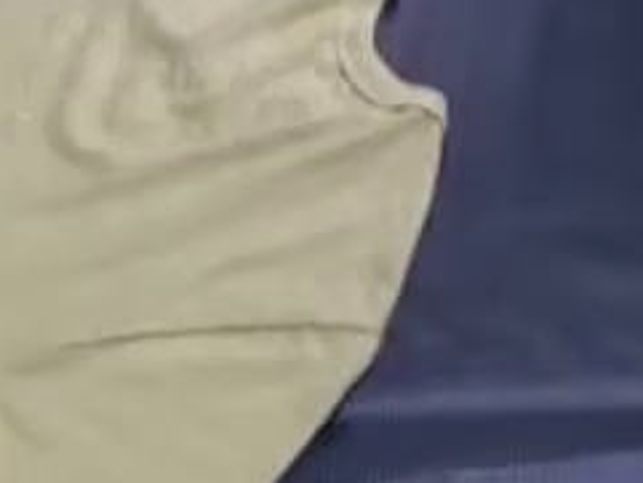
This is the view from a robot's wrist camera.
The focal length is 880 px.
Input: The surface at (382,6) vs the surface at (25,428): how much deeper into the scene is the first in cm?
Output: 22.1 centimetres
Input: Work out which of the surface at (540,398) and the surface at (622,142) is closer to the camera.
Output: the surface at (540,398)
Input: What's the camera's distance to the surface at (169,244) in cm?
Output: 34.5 centimetres
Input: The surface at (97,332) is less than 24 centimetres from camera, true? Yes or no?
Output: no
